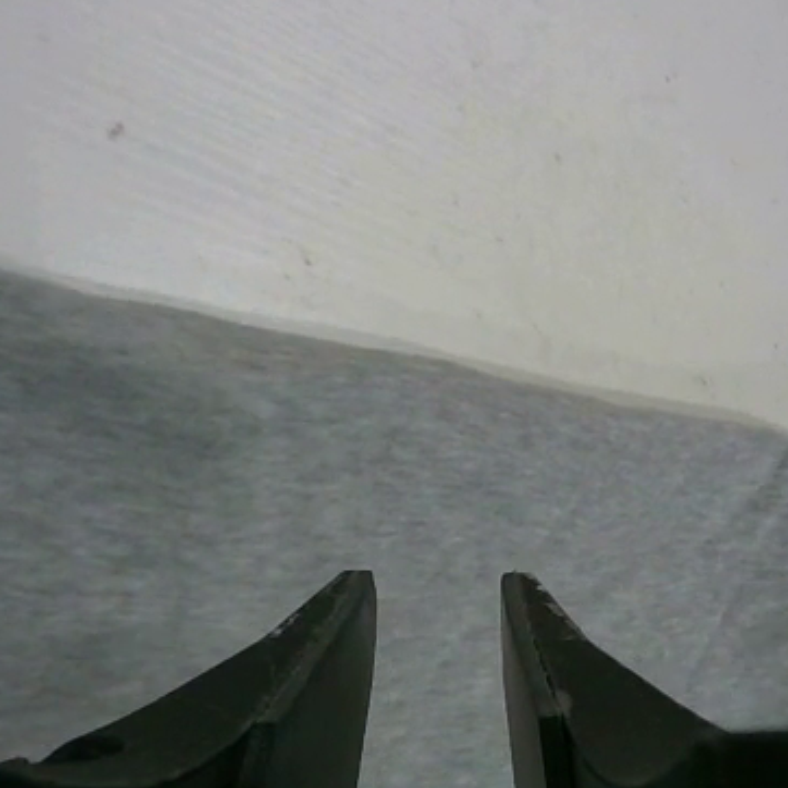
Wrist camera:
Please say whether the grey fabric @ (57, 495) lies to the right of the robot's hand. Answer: no
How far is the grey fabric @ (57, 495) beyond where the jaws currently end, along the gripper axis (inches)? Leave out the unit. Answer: 1.4
